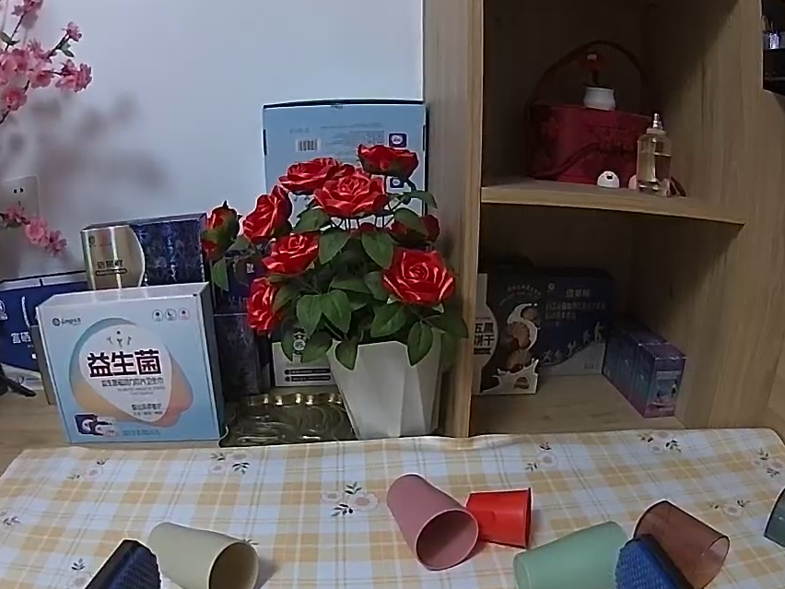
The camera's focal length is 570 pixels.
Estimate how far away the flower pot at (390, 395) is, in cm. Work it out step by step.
True size ≈ 13.1 cm
Edges: (343, 395), (438, 383)
Apparent size = √((438 − 343)² + (395 − 383)²) = 96 px
Depth = focal length × true size ÷ apparent size = 570 × 13.1 ÷ 96 = 77.8 cm
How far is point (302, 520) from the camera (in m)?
0.637
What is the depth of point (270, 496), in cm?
67.9
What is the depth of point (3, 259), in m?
0.980
